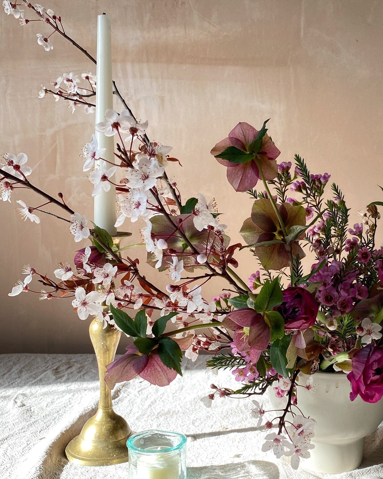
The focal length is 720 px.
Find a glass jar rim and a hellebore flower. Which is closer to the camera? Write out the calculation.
Glass jar rim: at (155, 451), depth ≈ 73.2 cm
Hellebore flower: at (143, 366), depth ≈ 57.9 cm
Depths: 57.9 < 73.2
Closer: hellebore flower
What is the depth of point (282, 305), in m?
0.57
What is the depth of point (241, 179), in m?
0.66
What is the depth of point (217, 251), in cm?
63.6
